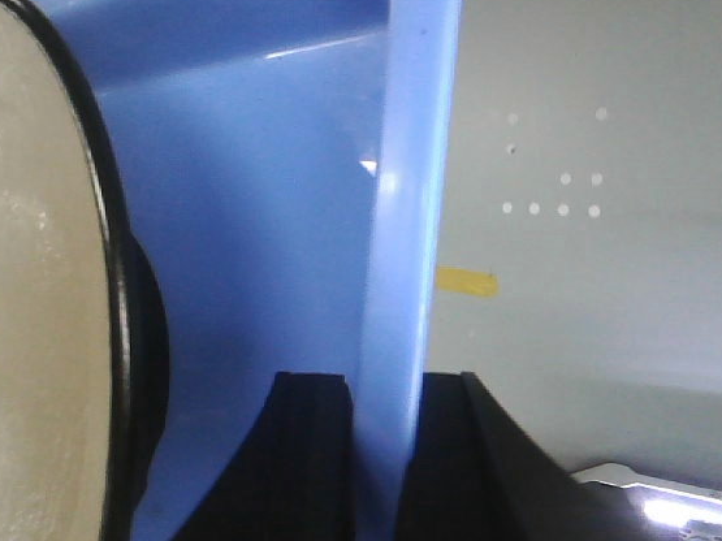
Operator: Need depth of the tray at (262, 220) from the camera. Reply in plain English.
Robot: The depth at the tray at (262, 220) is 23.3 cm.
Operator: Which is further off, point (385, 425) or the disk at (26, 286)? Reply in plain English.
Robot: Seen from the camera, of point (385, 425) and the disk at (26, 286) the further one is the disk at (26, 286).
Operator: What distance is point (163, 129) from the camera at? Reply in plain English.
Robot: Point (163, 129) has a depth from the camera of 25.6 cm.
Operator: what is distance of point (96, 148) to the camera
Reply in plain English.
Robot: In this image, the depth of point (96, 148) is roughly 13.0 cm.
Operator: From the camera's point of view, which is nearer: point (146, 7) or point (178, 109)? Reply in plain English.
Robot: In this photo, of point (146, 7) and point (178, 109), the one closer to the camera is point (146, 7).
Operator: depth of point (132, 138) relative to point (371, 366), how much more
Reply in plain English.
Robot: The camera's distance to point (132, 138) is greater than its distance to point (371, 366) by 14.4 cm.
